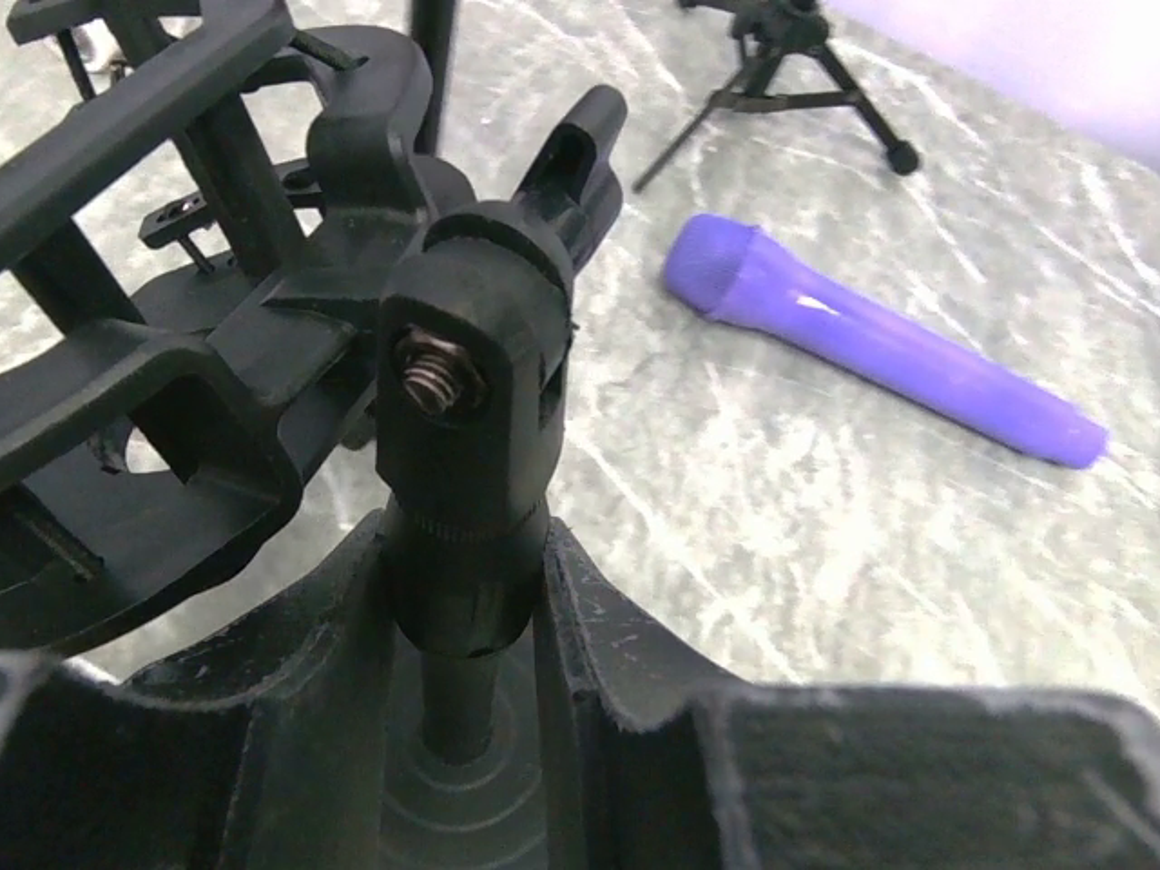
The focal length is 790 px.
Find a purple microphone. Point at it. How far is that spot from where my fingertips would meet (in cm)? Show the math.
Where the fingertips would meet: pixel (473, 532), depth ≈ 14.9 cm
Purple microphone: pixel (734, 272), depth ≈ 36.5 cm
Ahead = object depth − fingertip depth = 36.5 − 14.9 = 21.6 cm
Right of the fingertips ≈ 11.3 cm
Down from the fingertips ≈ -9.5 cm
Total distance = √(ahead² + right² + down²) = √(21.6² + 11.3² + (-9.5)²) = 26.2 cm
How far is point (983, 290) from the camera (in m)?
0.454
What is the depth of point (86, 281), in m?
0.110
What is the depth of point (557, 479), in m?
0.345
